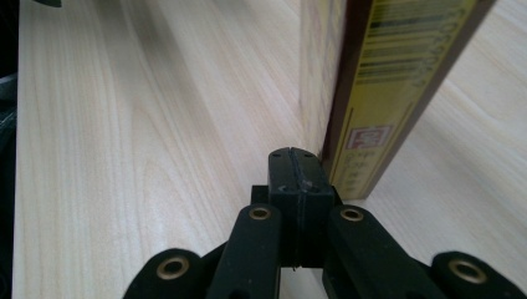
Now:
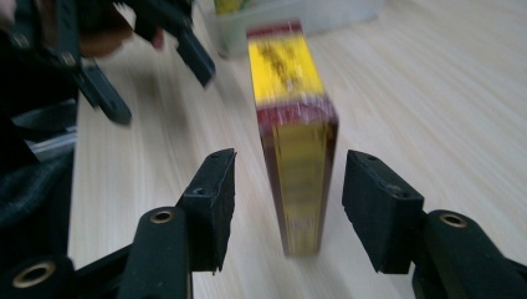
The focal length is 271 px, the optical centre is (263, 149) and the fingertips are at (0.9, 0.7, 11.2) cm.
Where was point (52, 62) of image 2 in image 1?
out of view
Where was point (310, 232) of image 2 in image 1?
[372, 159]
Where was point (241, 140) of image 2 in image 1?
[248, 57]
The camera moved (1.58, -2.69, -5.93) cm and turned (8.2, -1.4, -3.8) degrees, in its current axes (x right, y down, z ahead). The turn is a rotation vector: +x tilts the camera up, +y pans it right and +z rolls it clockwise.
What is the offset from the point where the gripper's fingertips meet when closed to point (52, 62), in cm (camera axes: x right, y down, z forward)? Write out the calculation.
Same point in image 1: out of view, so can't triangulate
Depth ≈ 15.9 cm
Right of the camera = (x - centre x) * depth / focal length = (52 - 263) * 15.9 / 271 = -12.4 cm
Down from the camera = (y - centre y) * depth / focal length = (62 - 149) * 15.9 / 271 = -5.1 cm
From the fingertips = (right, down, depth) - fingertips = (-12.4, -5.1, 15.9) - (0.9, 0.7, 11.2) = (-13.3, -5.8, 4.7) cm
Would closing now pinch that exact spot? no
